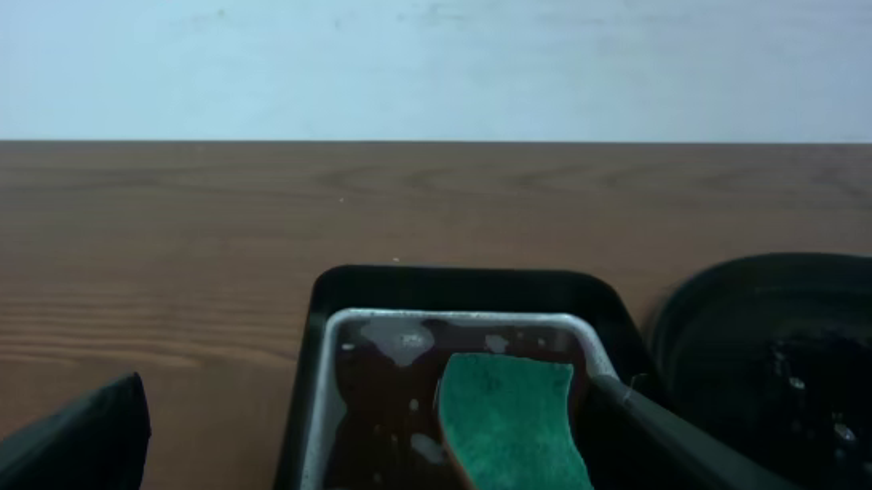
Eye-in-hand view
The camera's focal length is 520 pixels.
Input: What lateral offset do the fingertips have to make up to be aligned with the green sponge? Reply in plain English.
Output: Looks like 6.7 cm to the right.
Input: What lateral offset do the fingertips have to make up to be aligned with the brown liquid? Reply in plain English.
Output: Looks like 1.1 cm to the right.
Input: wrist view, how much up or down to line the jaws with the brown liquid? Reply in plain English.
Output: Looks like 14.4 cm down.
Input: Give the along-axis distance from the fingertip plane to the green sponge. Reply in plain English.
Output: About 10.7 cm.
